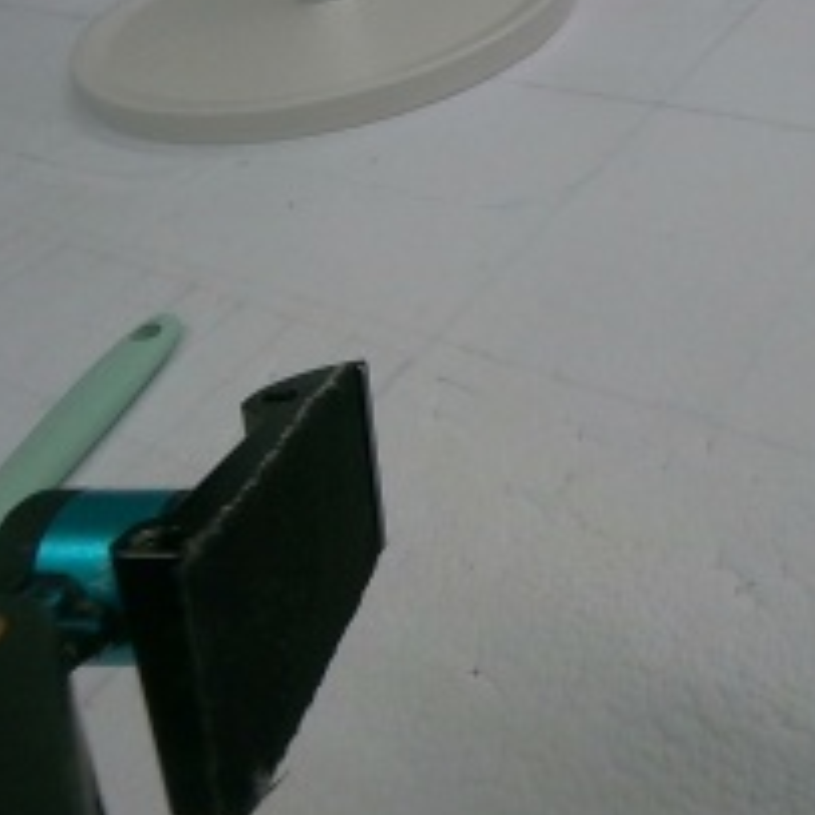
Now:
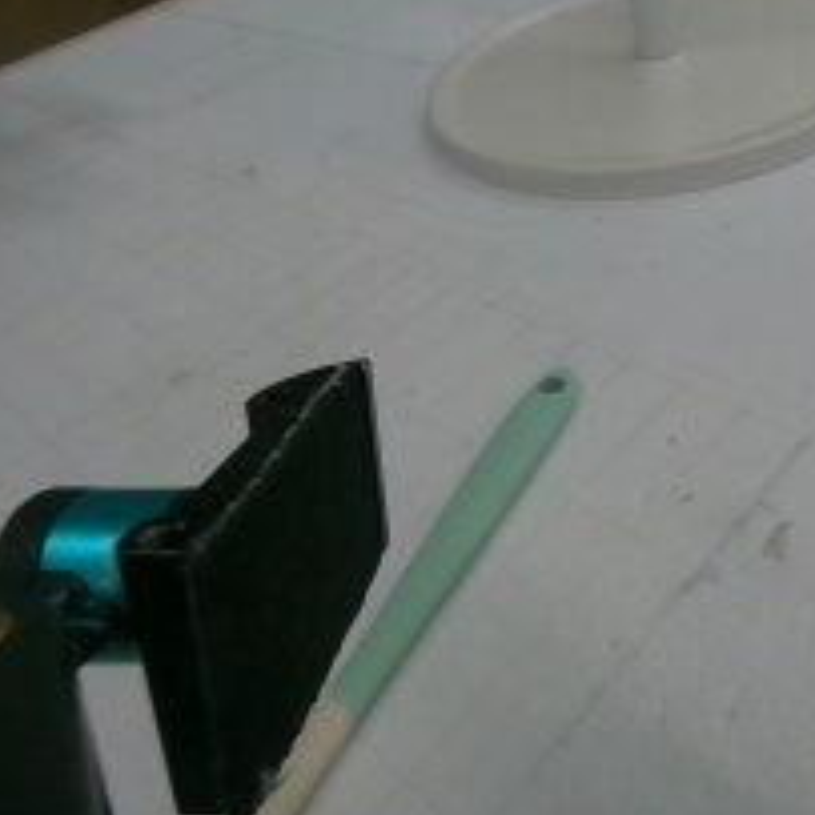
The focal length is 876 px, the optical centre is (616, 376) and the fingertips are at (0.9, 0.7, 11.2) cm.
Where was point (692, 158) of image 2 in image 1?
[340, 94]
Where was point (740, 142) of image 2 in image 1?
[392, 75]
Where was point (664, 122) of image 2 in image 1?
[321, 61]
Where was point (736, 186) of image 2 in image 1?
[393, 122]
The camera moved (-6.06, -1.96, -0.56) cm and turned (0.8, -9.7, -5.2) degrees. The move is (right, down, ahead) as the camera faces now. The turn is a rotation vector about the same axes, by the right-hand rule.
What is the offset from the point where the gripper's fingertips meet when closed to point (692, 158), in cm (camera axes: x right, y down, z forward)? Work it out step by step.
Match in image 1: (340, 94)
Lens distortion: small
Corrected for the turn = (340, 94) rotated by (-0.8, 9.7, 5.2) degrees = (522, 101)
Disparity in x = 522 - 692 = -170 px
Pixels from centre = 522 - 616 = -94 px
Depth = (focal length * move right - pixels from centre * move ahead) / disparity = (876 * (-6.06) - (-94) * (-0.56)) / (-170) = (-5308.56 - 52.64) / (-170) = -5361.2 / (-170) = 31.5 cm
Right of the camera = (x - centre x) * depth / focal length = (692 - 616) * 31.5 / 876 = 2.7 cm
Down from the camera = (y - centre y) * depth / focal length = (158 - 376) * 31.5 / 876 = -7.8 cm
Offset = (right, down, depth) - fingertips = (2.7, -7.8, 31.5) - (0.9, 0.7, 11.2) = (1.8, -8.5, 20.3) cm
If I closed now, would that point be between the fingertips? no
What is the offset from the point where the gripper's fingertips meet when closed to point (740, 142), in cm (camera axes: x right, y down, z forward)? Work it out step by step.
Match in image 1: (392, 75)
Lens distortion: small
Corrected for the turn = (392, 75) rotated by (-0.8, 9.7, 5.2) degrees = (572, 84)
Disparity in x = 572 - 740 = -168 px
Pixels from centre = 572 - 616 = -44 px
Depth = (focal length * move right - pixels from centre * move ahead) / disparity = (876 * (-6.06) - (-44) * (-0.56)) / (-168) = (-5308.56 - 24.64) / (-168) = -5333.2 / (-168) = 31.7 cm
Right of the camera = (x - centre x) * depth / focal length = (740 - 616) * 31.7 / 876 = 4.5 cm
Down from the camera = (y - centre y) * depth / focal length = (142 - 376) * 31.7 / 876 = -8.5 cm
Offset = (right, down, depth) - fingertips = (4.5, -8.5, 31.7) - (0.9, 0.7, 11.2) = (3.6, -9.2, 20.5) cm
If I closed now, would that point be between the fingertips? no
